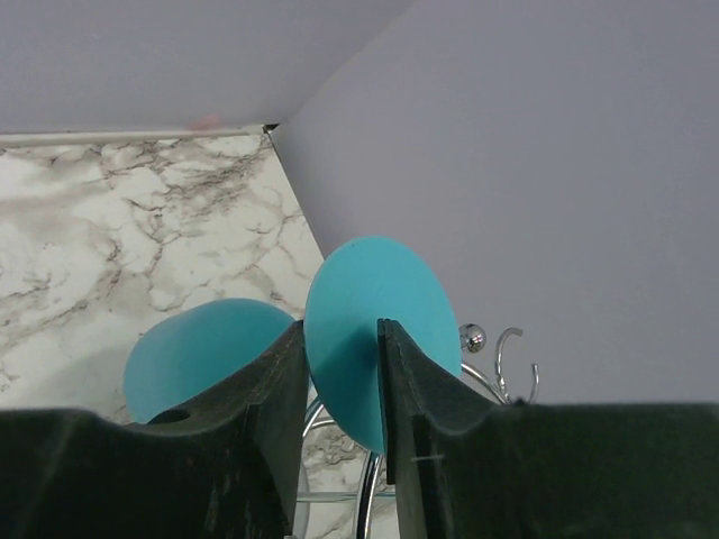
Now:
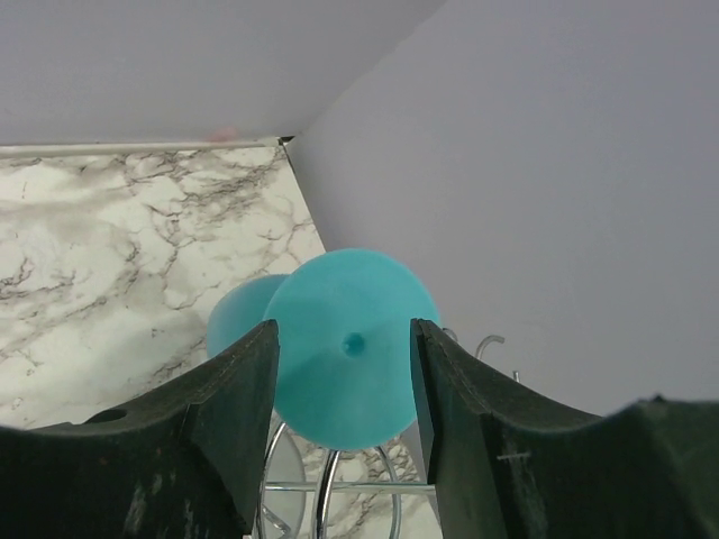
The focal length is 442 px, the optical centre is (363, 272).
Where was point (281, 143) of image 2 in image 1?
[266, 131]
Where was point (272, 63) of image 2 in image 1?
[259, 43]
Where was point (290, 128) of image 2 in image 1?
[275, 115]
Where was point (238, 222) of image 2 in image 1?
[225, 216]
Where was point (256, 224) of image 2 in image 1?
[244, 217]
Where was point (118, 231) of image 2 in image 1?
[97, 229]
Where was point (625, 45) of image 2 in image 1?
[634, 22]
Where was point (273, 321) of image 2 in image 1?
moved
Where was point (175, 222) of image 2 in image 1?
[159, 217]
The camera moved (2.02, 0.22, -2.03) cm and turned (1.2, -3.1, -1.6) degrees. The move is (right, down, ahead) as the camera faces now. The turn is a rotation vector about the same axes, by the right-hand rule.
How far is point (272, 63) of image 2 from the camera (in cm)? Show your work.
Same point in image 1: (259, 43)
Lens distortion: small
Without the rotation = (259, 43) rotated by (-1.2, 3.1, 1.6) degrees = (291, 55)
Disparity in x = 291 − 272 = 19 px
Pixels from centre = 291 − 363 = -72 px
Depth = (focal length × move right − pixels from centre × move ahead) ÷ disparity = (442 × 2.02 − (-72) × (-2.03)) ÷ 19 = (892.84 − 146.16) ÷ 19 = 746.68 ÷ 19 = 39.3 cm
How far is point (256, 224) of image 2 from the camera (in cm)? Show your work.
Same point in image 1: (244, 217)
Lens distortion: small
Without the rotation = (244, 217) rotated by (-1.2, 3.1, 1.6) degrees = (271, 224)
Disparity in x = 271 − 256 = 15 px
Pixels from centre = 271 − 363 = -92 px
Depth = (focal length × move right − pixels from centre × move ahead) ÷ disparity = (442 × 2.02 − (-92) × (-2.03)) ÷ 15 = (892.84 − 186.76) ÷ 15 = 706.08 ÷ 15 = 47.1 cm
